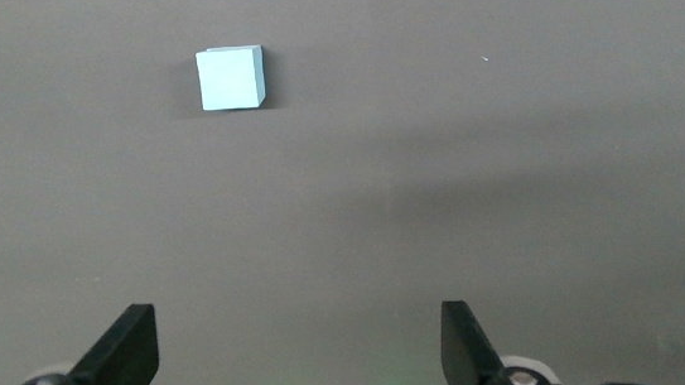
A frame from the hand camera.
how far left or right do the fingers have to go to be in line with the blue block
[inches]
3.7 inches left

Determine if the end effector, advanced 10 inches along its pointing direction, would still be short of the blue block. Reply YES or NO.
YES

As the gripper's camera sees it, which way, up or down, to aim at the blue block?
up

